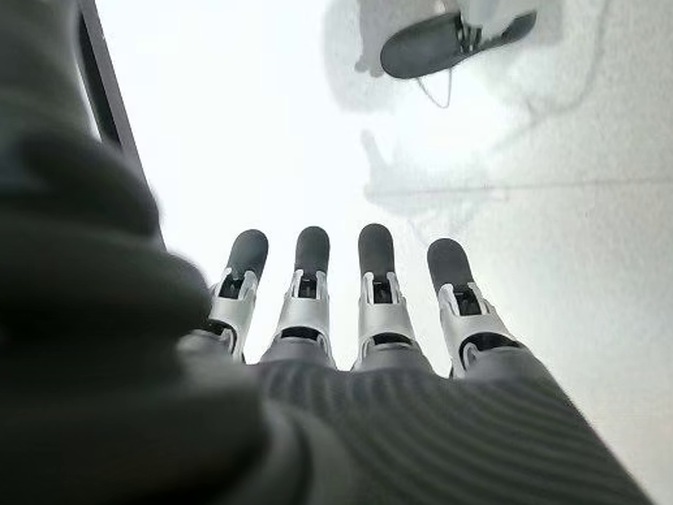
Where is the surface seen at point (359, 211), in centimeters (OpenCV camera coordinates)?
(3.6, -6.3, 60.3)

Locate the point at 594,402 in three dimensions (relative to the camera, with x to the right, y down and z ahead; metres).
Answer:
(0.407, 0.238, 0.645)

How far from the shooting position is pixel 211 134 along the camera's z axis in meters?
0.584

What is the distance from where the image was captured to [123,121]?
545 mm

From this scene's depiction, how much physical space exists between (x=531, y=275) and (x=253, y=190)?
43.9 centimetres

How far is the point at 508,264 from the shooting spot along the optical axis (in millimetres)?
590

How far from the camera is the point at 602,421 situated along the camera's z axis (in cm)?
65.4

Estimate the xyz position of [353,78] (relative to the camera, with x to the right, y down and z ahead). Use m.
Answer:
(0.023, -0.239, 0.532)

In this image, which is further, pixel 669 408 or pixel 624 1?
pixel 669 408

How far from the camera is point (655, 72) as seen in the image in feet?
1.510

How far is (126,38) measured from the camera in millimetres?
538

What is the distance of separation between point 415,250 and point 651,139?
312 millimetres

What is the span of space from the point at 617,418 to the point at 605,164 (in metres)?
0.412

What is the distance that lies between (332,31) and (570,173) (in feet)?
1.197

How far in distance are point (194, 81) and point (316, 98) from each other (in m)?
0.187

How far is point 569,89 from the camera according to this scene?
1.594 feet

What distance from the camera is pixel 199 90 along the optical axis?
22.27 inches

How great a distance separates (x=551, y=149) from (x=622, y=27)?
0.479 ft

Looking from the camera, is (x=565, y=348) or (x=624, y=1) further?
(x=565, y=348)

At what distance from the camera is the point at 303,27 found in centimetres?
52.0
